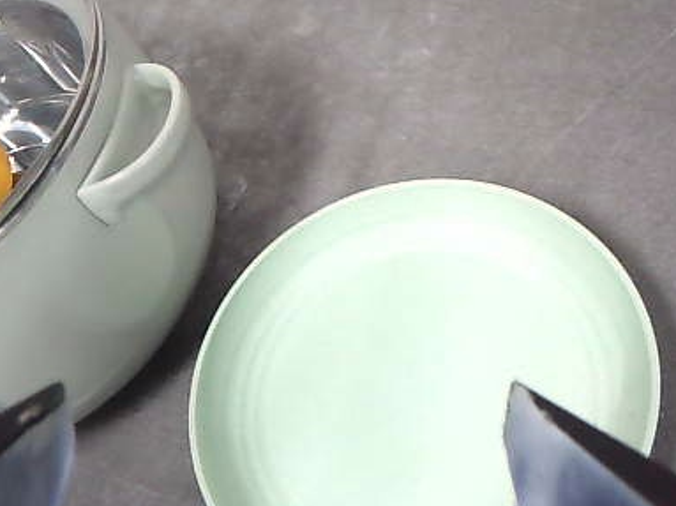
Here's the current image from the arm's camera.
Q: The surface at column 429, row 408 further away than the surface at column 537, row 80?
A: No.
Q: The surface at column 330, row 371 further away than the surface at column 15, row 99?
A: No.
Q: what depth is the surface at column 398, row 307 at
A: Looks like 38.2 cm.
Q: How far would I have to move to get from the surface at column 15, row 99 to the surface at column 357, row 321 in a straight line?
A: Roughly 23.4 cm.
Q: What's the distance between the surface at column 429, row 408 and the surface at column 398, row 307?
A: About 5.3 cm.
Q: Tell me the distance from the viewpoint to the surface at column 357, row 321.
A: It's 38.5 cm away.
Q: Give me the depth of the surface at column 172, row 385.
A: The surface at column 172, row 385 sits about 40.5 cm away.
